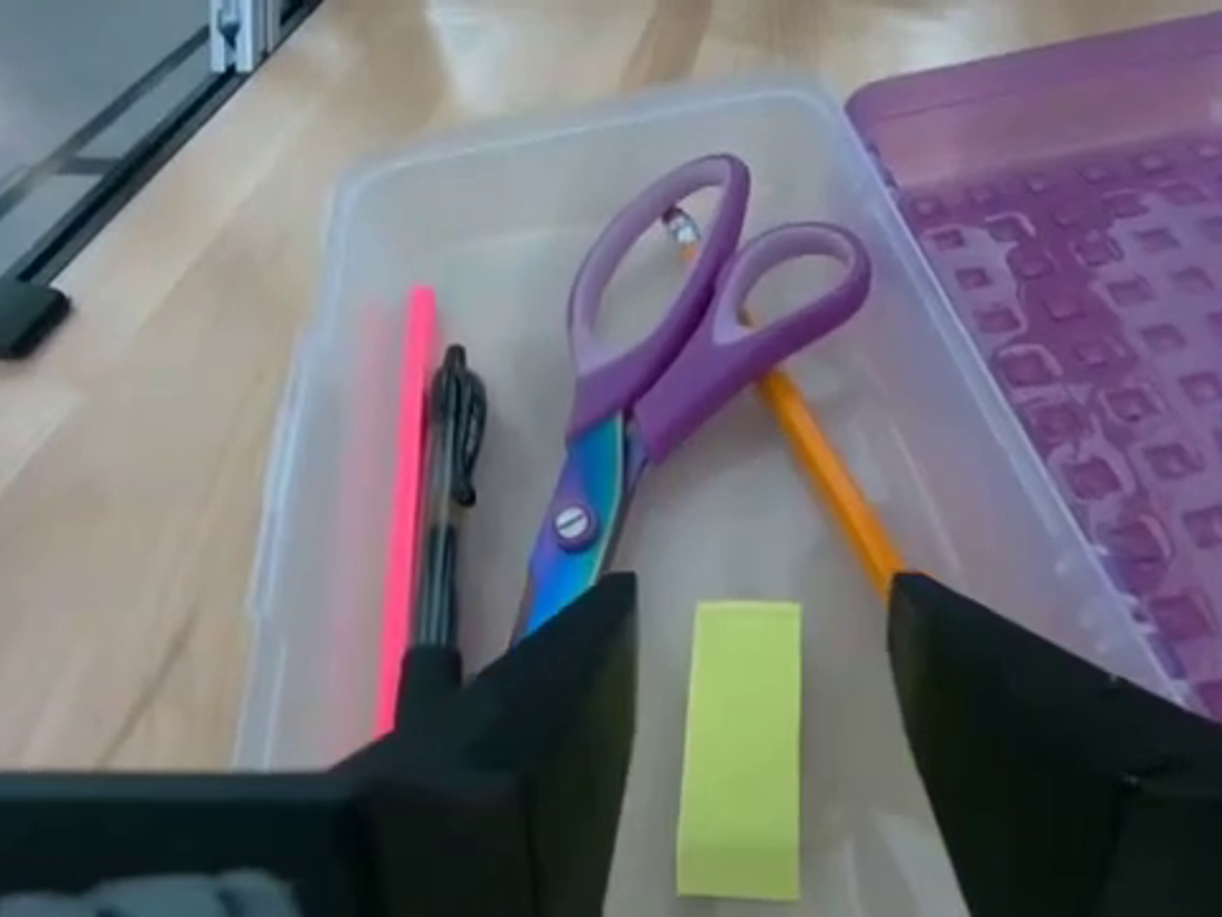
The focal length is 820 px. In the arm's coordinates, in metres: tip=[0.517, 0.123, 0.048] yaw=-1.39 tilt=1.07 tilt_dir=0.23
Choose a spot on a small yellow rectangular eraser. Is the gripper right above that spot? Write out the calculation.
Small yellow rectangular eraser: at (742, 747)
Spot straight below the gripper: (770, 720)
Error right in the image: about -0.005 m
Error up in the image: about -0.004 m
Image right, in the arm's axes = (cos(yaw), sin(yaw)) = (cos(-1.39), sin(-1.39)) = (0.180, -0.984)
Image up, in the arm's axes = (-sin(yaw), cos(yaw)) = (0.984, 0.180)
Move = error right * image right + error up * image up = -0.005 * (0.180, -0.984) + (-0.004) * (0.984, 0.180) = (-0.005, 0.004) m
Target = tip + move = (0.517, 0.123) + (-0.005, 0.004) = (0.512, 0.127) m
Length of the move = sqrt((-0.005)^2 + 0.004^2) = 0.006 m
Lined up (within 0.02 m)? 0.006 < 0.02, so yes
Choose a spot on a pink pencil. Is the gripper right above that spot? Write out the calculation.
Pink pencil: at (408, 497)
Spot straight below the gripper: (770, 720)
Error right in the image: about -0.075 m
Error up in the image: about 0.053 m
Image right, in the arm's axes = (cos(yaw), sin(yaw)) = (cos(-1.39), sin(-1.39)) = (0.180, -0.984)
Image up, in the arm's axes = (-sin(yaw), cos(yaw)) = (0.984, 0.180)
Move = error right * image right + error up * image up = -0.075 * (0.180, -0.984) + 0.053 * (0.984, 0.180) = (0.039, 0.083) m
Target = tip + move = (0.517, 0.123) + (0.039, 0.083) = (0.556, 0.206) m
Length of the move = sqrt(0.039^2 + 0.083^2) = 0.092 m
Lined up (within 0.02 m)? 0.092 >= 0.02, so no
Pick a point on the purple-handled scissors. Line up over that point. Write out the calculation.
Purple-handled scissors: at (640, 357)
Spot straight below the gripper: (770, 720)
Error right in the image: about -0.024 m
Error up in the image: about 0.081 m
Image right, in the arm's axes = (cos(yaw), sin(yaw)) = (cos(-1.39), sin(-1.39)) = (0.180, -0.984)
Image up, in the arm's axes = (-sin(yaw), cos(yaw)) = (0.984, 0.180)
Move = error right * image right + error up * image up = -0.024 * (0.180, -0.984) + 0.081 * (0.984, 0.180) = (0.075, 0.038) m
Target = tip + move = (0.517, 0.123) + (0.075, 0.038) = (0.592, 0.161) m
Length of the move = sqrt(0.075^2 + 0.038^2) = 0.084 m
Already lined up (within 0.02 m)? 0.084 >= 0.02, so no
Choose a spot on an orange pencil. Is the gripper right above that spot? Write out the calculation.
Orange pencil: at (843, 508)
Spot straight below the gripper: (770, 720)
Error right in the image: about 0.017 m
Error up in the image: about 0.044 m
Image right, in the arm's axes = (cos(yaw), sin(yaw)) = (cos(-1.39), sin(-1.39)) = (0.180, -0.984)
Image up, in the arm's axes = (-sin(yaw), cos(yaw)) = (0.984, 0.180)
Move = error right * image right + error up * image up = 0.017 * (0.180, -0.984) + 0.044 * (0.984, 0.180) = (0.046, -0.009) m
Target = tip + move = (0.517, 0.123) + (0.046, -0.009) = (0.563, 0.114) m
Length of the move = sqrt(0.046^2 + (-0.009)^2) = 0.047 m
Lined up (within 0.02 m)? 0.047 >= 0.02, so no
